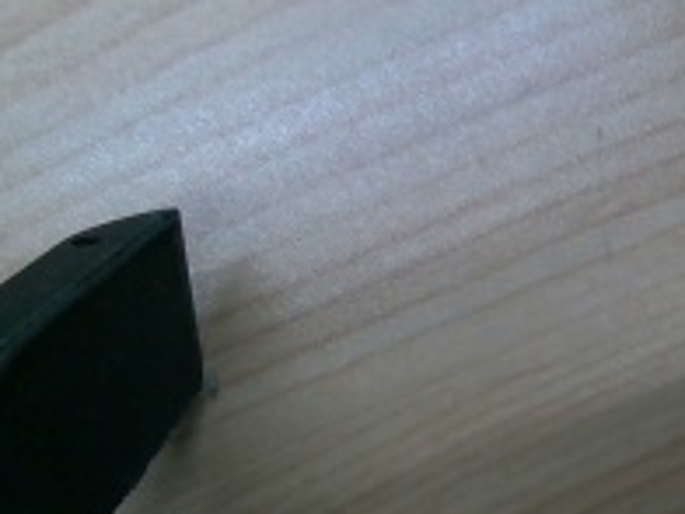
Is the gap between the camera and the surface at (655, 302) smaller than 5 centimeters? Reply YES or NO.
NO

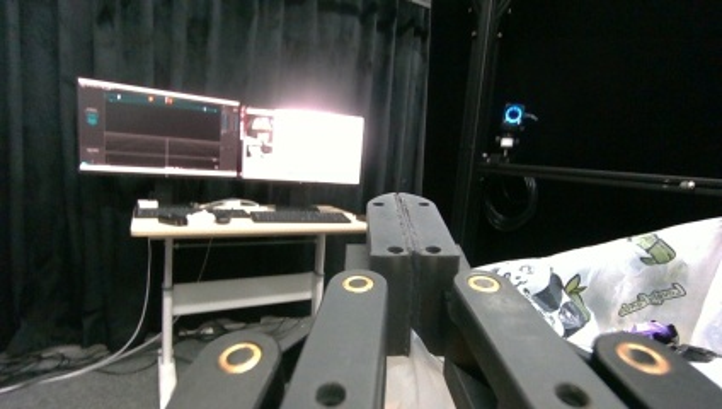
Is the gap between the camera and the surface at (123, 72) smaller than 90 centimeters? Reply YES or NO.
NO

